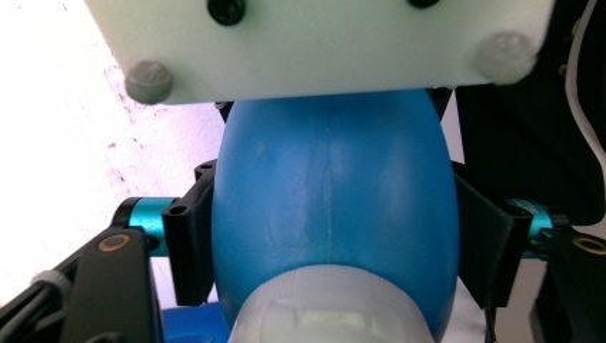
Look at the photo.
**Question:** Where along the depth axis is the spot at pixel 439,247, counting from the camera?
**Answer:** about 0.070 meters

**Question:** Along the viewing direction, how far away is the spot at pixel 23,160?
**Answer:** about 0.289 meters

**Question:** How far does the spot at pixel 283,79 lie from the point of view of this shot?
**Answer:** about 0.050 meters

